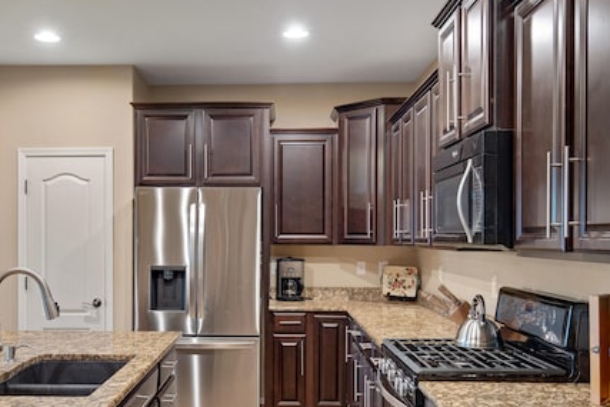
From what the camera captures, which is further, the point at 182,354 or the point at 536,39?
the point at 182,354

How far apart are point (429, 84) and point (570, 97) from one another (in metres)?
1.47

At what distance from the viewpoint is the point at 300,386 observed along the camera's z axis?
13.6 feet

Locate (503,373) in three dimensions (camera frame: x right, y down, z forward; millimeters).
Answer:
(720, 624, 2031)

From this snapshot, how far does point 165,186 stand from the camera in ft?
13.4

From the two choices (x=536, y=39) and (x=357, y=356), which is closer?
(x=536, y=39)

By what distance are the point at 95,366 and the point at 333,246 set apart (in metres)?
2.71

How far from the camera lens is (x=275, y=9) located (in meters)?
3.28

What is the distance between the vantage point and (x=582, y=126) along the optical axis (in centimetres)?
163

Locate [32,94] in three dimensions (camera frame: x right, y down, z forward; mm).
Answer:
(-2179, -869, 4200)

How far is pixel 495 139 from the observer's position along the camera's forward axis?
6.92 feet

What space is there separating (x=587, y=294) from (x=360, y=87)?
10.3ft

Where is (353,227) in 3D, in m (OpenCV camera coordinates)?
(0.38, 0.20, 4.39)

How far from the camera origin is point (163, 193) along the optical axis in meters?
3.96

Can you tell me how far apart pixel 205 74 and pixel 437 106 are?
90.7 inches

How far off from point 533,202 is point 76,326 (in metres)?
3.47

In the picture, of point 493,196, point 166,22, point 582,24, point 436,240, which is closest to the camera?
point 582,24

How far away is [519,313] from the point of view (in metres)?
2.48

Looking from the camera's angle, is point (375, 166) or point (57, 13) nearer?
point (57, 13)

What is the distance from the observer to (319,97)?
16.2 ft

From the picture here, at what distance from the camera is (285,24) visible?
3.52m

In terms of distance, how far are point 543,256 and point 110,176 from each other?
3086 mm

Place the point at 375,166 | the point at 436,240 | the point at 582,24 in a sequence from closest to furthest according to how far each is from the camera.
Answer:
the point at 582,24, the point at 436,240, the point at 375,166
